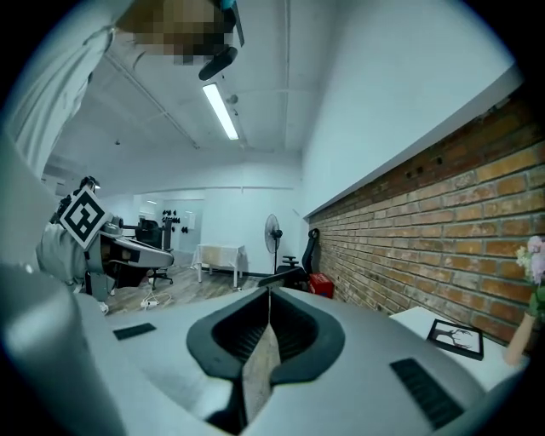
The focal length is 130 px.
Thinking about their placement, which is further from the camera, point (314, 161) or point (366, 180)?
point (314, 161)

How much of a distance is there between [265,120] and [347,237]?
2.540 meters

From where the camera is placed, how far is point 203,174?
2.988 metres

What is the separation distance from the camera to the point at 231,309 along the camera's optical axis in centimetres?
6.7

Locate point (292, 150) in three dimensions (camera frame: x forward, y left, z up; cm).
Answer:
(300.5, -51.5, 185.1)

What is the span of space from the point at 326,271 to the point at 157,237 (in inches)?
106.23

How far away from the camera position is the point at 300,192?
2884 millimetres

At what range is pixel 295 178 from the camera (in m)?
2.923

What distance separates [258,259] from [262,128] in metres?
2.845

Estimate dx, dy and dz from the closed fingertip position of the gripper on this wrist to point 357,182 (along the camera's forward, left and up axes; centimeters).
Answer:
(66.0, -58.9, 32.7)

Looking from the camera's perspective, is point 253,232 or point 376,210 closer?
point 376,210

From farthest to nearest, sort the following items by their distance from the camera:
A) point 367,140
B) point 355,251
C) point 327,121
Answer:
point 327,121 > point 355,251 > point 367,140

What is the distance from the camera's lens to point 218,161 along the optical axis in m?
3.015

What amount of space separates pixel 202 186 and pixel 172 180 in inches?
42.15

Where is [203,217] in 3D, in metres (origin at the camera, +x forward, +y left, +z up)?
(2.914, 1.693, 0.124)

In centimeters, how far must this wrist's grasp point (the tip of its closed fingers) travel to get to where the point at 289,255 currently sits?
273.6

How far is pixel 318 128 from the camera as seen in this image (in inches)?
61.57

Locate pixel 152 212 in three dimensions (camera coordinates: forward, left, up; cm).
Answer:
(339.1, 401.9, 34.4)

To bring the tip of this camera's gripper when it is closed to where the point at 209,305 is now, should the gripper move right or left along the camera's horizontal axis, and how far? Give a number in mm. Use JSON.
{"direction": "left", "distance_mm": 33}

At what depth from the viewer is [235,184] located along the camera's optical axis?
2.942m

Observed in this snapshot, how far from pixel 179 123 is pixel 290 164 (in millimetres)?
2770

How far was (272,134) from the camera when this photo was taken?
8.332 feet

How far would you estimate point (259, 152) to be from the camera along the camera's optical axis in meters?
3.020

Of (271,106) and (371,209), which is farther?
(271,106)

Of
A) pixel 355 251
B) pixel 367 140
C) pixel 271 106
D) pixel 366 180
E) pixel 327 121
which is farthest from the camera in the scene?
pixel 271 106

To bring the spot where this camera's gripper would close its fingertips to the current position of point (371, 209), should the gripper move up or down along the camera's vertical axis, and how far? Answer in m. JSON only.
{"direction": "up", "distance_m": 0.144}

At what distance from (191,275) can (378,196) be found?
3.320m
